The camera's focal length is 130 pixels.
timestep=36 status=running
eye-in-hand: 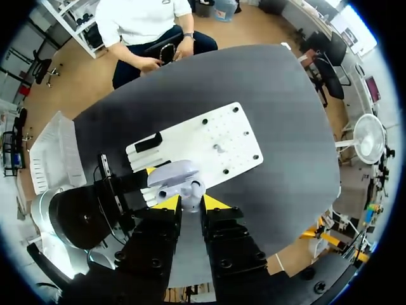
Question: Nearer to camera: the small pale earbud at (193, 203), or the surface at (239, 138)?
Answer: the small pale earbud at (193, 203)

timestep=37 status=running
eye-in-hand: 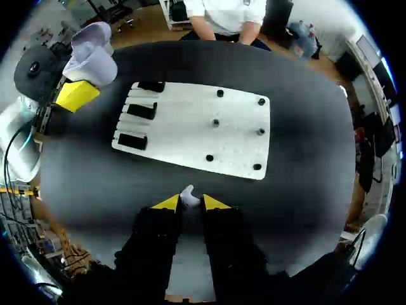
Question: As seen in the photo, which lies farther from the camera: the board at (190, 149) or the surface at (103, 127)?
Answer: the surface at (103, 127)

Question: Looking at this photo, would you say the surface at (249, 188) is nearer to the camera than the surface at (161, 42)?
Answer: yep

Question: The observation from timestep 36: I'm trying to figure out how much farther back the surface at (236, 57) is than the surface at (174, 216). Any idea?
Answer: 24.0 cm

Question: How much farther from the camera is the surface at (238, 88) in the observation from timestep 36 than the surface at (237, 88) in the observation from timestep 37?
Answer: 7.2 cm

